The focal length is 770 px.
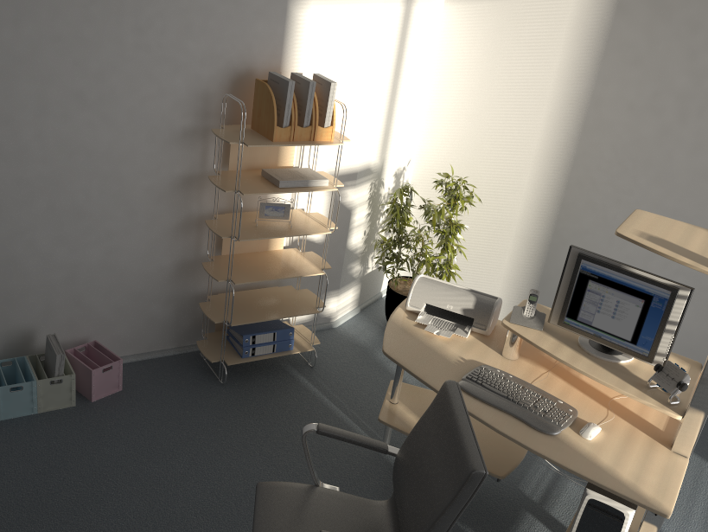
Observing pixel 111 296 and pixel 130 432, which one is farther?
pixel 111 296

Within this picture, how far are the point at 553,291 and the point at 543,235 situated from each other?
380 millimetres

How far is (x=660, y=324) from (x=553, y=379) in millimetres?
515

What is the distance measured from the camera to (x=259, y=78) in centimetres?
405

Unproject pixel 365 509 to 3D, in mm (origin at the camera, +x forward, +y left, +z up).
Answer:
(2785, -41, -888)

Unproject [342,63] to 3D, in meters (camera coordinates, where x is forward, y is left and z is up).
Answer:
(4.28, 0.06, 1.12)

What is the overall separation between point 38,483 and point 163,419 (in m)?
0.71

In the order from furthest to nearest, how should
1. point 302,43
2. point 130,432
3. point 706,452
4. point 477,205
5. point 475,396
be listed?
point 477,205
point 706,452
point 302,43
point 130,432
point 475,396

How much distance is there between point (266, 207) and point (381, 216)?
4.12 feet

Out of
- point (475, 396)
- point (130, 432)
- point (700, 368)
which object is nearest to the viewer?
point (475, 396)

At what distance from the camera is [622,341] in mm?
3252

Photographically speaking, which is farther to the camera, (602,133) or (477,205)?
(477,205)

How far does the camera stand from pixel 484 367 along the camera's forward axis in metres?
3.34

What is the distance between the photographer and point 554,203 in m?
4.92

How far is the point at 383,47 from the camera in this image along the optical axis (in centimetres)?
442

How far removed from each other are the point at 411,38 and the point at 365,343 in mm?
1915

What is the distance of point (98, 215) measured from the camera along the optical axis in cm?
389

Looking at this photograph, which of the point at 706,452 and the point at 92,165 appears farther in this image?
the point at 706,452

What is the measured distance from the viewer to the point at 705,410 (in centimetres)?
291

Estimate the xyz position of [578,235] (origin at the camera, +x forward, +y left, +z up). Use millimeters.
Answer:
(4895, -1426, 191)

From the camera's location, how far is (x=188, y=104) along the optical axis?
3.90 meters

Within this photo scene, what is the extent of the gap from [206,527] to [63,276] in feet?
5.00

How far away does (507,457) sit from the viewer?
11.7ft
